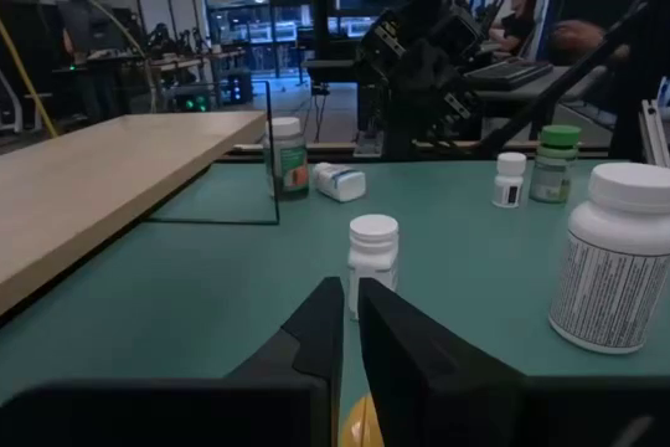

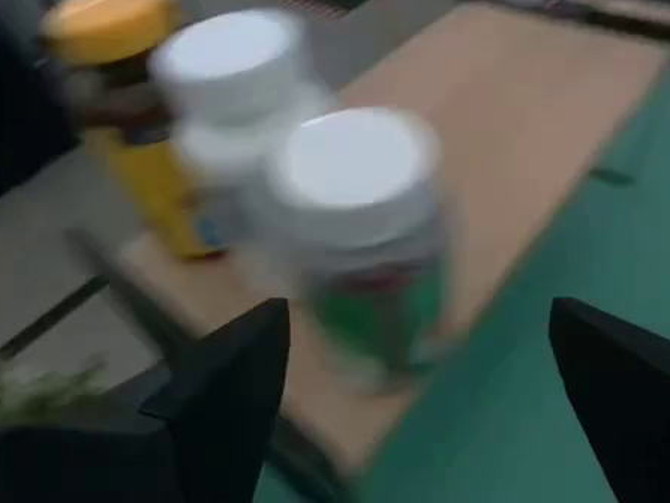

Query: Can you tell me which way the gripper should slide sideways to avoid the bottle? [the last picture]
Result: Right
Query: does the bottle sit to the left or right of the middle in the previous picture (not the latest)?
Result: Right
